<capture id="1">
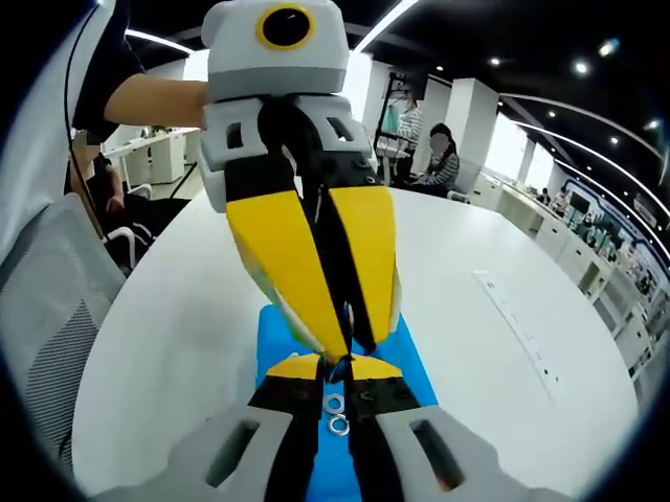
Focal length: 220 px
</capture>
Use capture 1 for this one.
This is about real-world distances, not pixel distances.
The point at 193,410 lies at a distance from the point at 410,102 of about 206.8 cm.
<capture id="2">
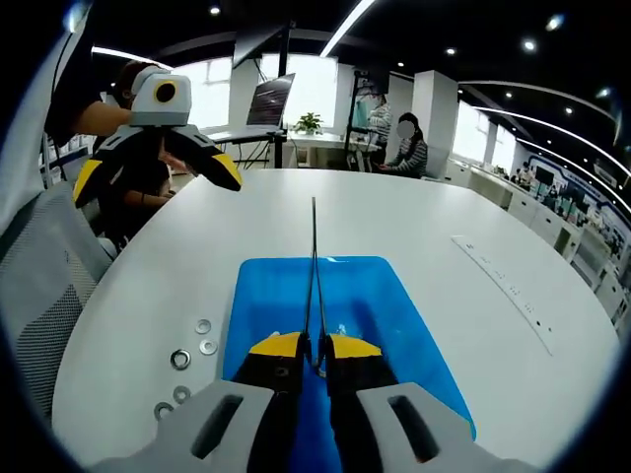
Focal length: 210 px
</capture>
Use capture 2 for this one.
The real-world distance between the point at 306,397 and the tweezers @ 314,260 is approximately 10.6 cm.
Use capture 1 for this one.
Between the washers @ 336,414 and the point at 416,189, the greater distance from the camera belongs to the point at 416,189.
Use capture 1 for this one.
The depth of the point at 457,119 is 311.1 cm.
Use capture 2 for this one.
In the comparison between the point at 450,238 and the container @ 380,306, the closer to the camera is the container @ 380,306.
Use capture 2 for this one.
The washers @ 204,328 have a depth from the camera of 15.1 cm.
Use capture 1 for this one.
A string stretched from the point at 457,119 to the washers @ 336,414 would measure 459.2 cm.
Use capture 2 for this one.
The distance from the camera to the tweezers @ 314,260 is 16.7 cm.
